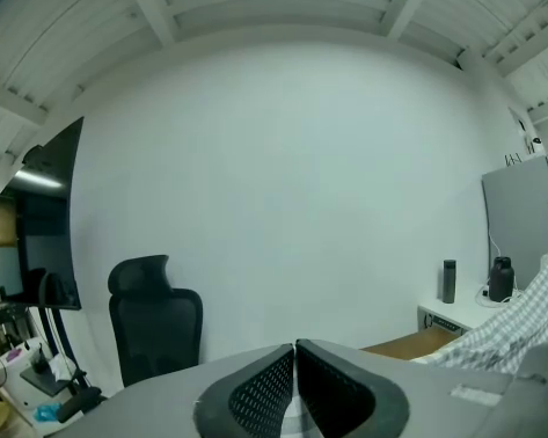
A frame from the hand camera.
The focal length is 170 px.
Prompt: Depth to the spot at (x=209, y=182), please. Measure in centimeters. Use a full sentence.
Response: The estimated depth of the spot at (x=209, y=182) from the camera is 77.5 cm.

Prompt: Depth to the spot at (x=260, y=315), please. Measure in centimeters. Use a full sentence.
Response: The estimated depth of the spot at (x=260, y=315) from the camera is 67.9 cm.

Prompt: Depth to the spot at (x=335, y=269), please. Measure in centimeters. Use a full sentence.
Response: The estimated depth of the spot at (x=335, y=269) from the camera is 69.8 cm.

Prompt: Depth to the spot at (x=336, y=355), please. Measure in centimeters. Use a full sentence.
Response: The estimated depth of the spot at (x=336, y=355) from the camera is 6.9 cm.

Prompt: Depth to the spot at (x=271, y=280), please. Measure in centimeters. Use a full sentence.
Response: The estimated depth of the spot at (x=271, y=280) from the camera is 70.1 cm.

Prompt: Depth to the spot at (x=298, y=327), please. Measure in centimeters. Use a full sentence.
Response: The estimated depth of the spot at (x=298, y=327) from the camera is 66.4 cm.

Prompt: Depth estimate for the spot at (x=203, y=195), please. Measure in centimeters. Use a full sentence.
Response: The spot at (x=203, y=195) has a depth from the camera of 76.8 cm.

